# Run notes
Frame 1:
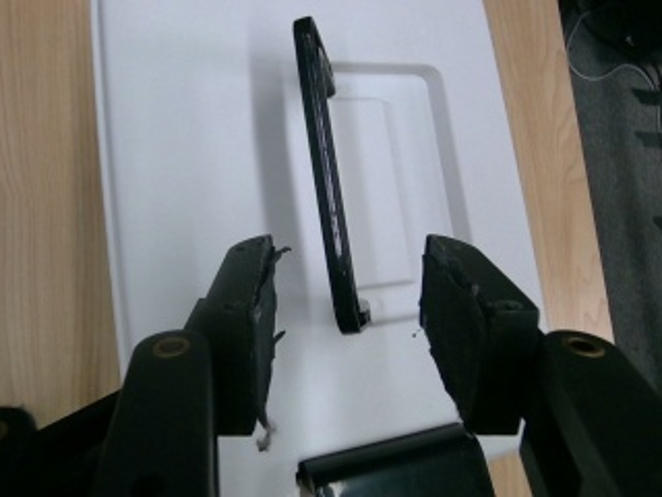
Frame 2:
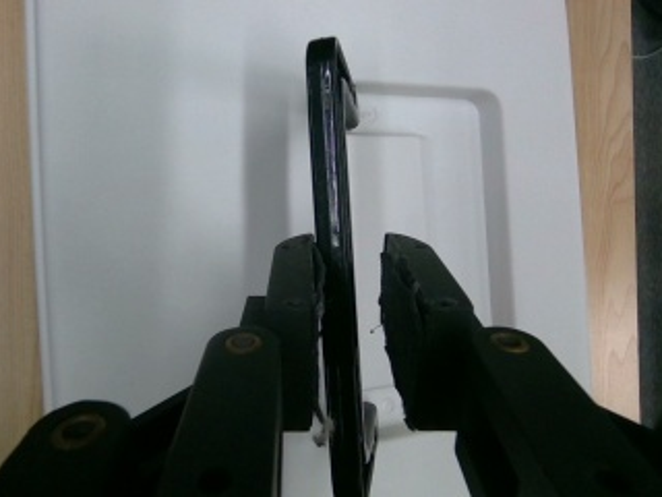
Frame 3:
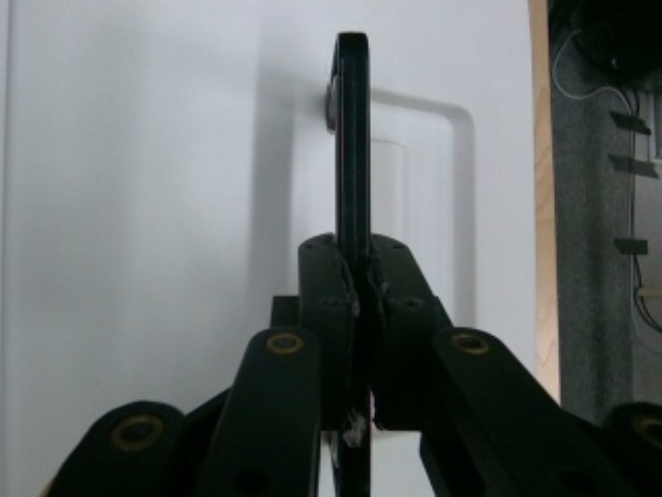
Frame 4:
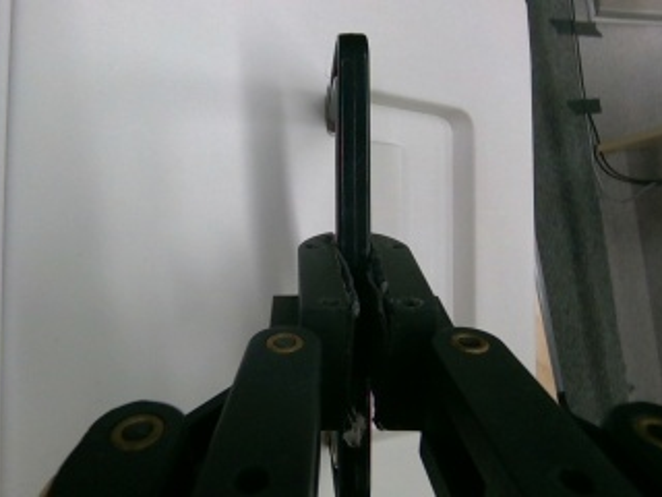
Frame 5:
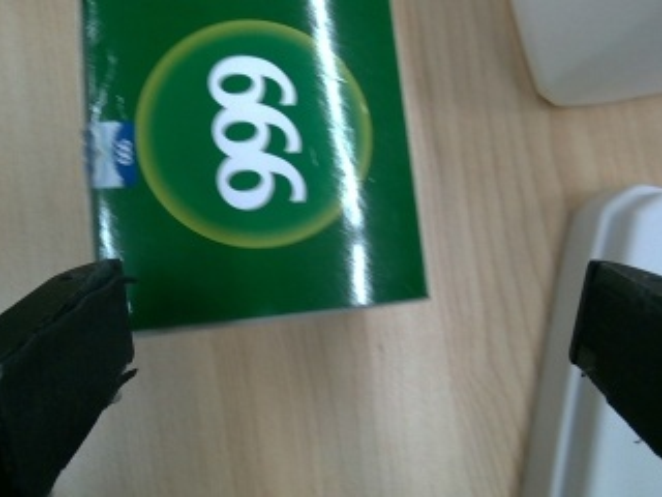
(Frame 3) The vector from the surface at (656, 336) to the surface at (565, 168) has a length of 23.7 inches.
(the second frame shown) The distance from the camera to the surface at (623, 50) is 14.1 inches.
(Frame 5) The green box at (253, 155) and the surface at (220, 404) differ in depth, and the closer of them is the green box at (253, 155).
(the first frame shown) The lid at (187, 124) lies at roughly 6.6 inches from the camera.
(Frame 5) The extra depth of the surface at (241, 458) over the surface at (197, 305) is 2.7 inches.
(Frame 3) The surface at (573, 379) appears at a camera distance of 49.7 inches.
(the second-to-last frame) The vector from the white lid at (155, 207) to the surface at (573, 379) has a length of 57.3 inches.
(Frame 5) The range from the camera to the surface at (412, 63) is 7.6 inches.
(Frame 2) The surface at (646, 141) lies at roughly 47.7 inches from the camera.
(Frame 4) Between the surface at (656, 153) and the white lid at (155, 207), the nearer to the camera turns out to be the white lid at (155, 207).
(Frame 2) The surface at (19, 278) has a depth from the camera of 9.2 inches.
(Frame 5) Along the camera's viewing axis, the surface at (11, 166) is 6.4 inches out.
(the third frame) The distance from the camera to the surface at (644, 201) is 55.6 inches.
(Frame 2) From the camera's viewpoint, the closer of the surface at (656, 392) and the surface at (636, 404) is the surface at (636, 404).
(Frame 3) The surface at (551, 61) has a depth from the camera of 50.8 inches.
